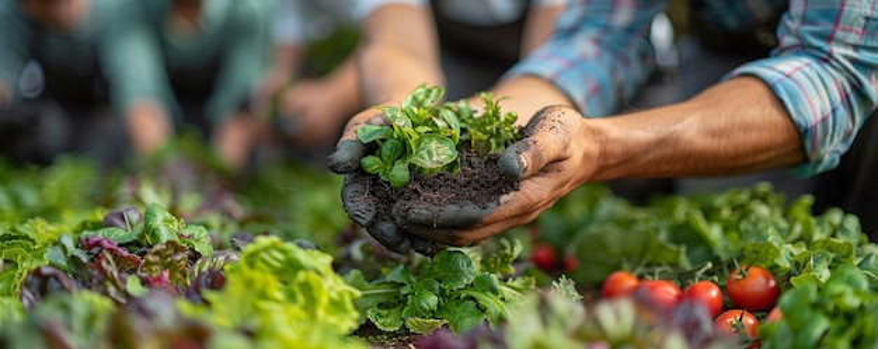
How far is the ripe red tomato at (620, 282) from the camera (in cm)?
90.5
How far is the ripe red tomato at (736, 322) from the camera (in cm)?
77.6
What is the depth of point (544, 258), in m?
1.08
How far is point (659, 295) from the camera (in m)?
0.85
